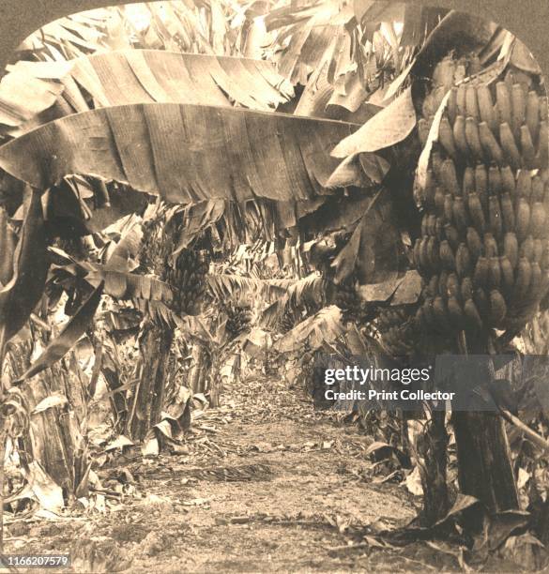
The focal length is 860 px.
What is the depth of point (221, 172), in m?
3.872
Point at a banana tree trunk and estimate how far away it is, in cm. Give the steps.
Location: (54, 420)
Edges: (30, 345), (71, 497)
Size in pixels = sqrt((71 - 30)**2 + (497 - 345)**2) = 157 px
True size ~ 74.4 cm
Distance from the camera = focal length * true size / size in pixels = 860 * 74.4 / 157 = 407.5 cm
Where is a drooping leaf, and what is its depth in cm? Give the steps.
Location: (66, 336)
Edges: (18, 383), (102, 284)
Size in pixels = sqrt((102 - 18)**2 + (383 - 284)**2) = 130 px
True size ~ 60.5 cm
Distance from the camera = focal length * true size / size in pixels = 860 * 60.5 / 130 = 400.2 cm
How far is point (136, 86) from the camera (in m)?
3.849
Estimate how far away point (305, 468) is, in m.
4.002
